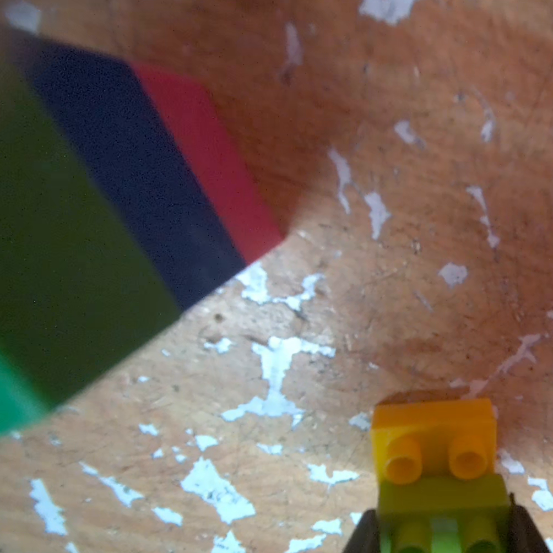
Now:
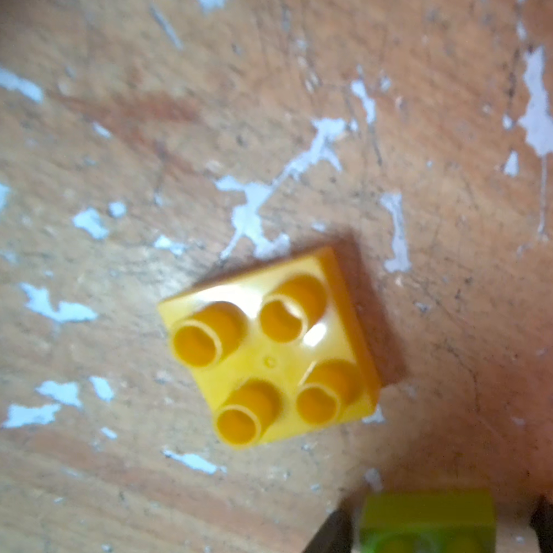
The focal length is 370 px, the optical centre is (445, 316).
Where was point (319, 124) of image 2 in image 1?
[523, 338]
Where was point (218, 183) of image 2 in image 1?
[451, 383]
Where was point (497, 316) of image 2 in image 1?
out of view
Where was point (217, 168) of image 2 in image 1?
[450, 375]
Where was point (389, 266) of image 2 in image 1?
out of view
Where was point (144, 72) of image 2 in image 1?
[406, 329]
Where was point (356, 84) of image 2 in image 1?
[549, 312]
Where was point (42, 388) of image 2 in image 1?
[315, 526]
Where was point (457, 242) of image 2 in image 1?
out of view
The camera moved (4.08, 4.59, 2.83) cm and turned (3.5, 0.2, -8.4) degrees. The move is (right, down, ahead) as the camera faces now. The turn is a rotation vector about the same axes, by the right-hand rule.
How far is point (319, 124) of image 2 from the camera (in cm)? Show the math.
Same point in image 1: (523, 338)
Lens distortion: small, but non-square pixels can throw off triangulation
Estimated depth ~ 6.6 cm
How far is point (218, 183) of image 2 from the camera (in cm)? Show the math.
Same point in image 1: (451, 383)
Lens distortion: small, but non-square pixels can throw off triangulation
Estimated depth ~ 6.9 cm
